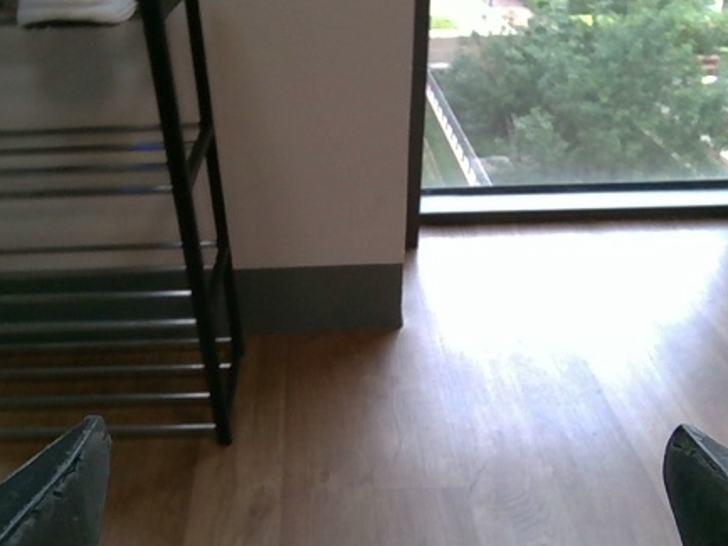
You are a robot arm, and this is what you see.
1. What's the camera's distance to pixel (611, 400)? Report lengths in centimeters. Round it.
~89 centimetres
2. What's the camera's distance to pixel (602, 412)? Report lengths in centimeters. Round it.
~88 centimetres
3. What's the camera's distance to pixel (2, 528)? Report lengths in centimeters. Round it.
~7 centimetres
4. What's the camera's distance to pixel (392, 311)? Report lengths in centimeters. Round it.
~101 centimetres
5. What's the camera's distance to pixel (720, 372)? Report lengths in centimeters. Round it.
~95 centimetres
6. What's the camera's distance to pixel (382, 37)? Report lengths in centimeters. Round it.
~78 centimetres
